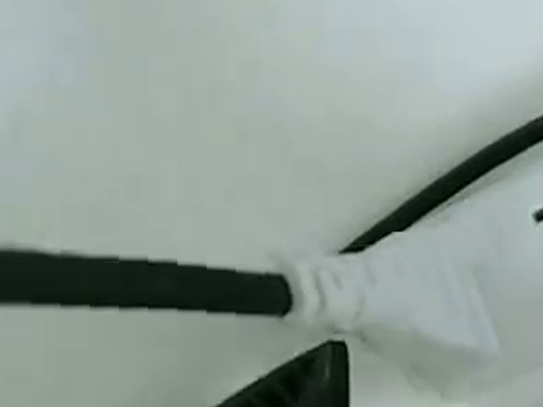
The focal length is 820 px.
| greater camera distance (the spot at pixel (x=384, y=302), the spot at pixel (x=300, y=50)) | the spot at pixel (x=300, y=50) |
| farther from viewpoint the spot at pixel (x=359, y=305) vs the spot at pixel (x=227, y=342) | the spot at pixel (x=227, y=342) |
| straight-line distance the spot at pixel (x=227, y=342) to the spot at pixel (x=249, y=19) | 6.3 centimeters |
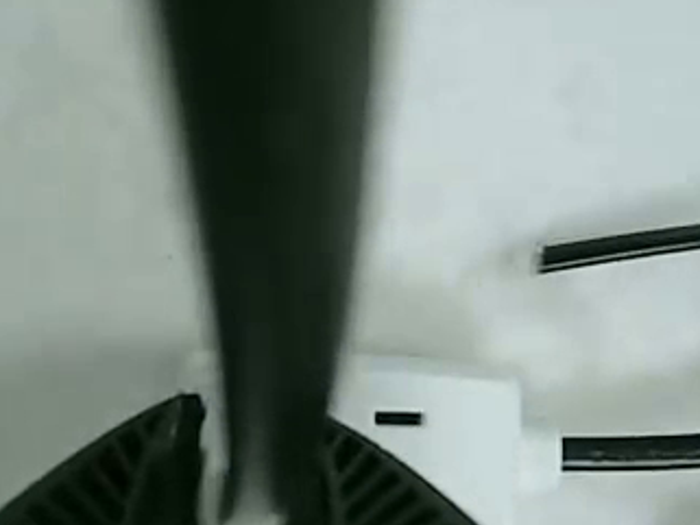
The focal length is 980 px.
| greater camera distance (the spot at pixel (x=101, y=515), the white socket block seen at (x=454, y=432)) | the white socket block seen at (x=454, y=432) |
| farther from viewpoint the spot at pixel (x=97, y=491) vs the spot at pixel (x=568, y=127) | the spot at pixel (x=568, y=127) |
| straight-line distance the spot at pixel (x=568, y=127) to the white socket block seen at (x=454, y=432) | 5.4 centimeters |
